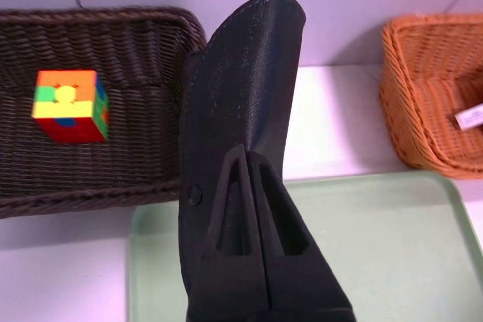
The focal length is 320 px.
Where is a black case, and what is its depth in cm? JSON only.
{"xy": [248, 73], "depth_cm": 12.0}
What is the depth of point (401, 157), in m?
0.392
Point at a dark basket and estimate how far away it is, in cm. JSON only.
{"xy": [55, 206], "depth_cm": 26.4}
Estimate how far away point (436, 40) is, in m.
0.390
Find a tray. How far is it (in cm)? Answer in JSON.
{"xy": [375, 245], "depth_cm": 35.6}
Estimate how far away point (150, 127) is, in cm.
37.4
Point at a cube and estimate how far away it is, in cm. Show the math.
Location: (68, 107)
Edge pixels: (33, 106), (107, 106)
Apparent size = 107 − 33 = 74 px
True size ≈ 7.3 cm
Distance from the camera = focal length × true size / apparent size = 320 × 7.3 / 74 = 31.6 cm
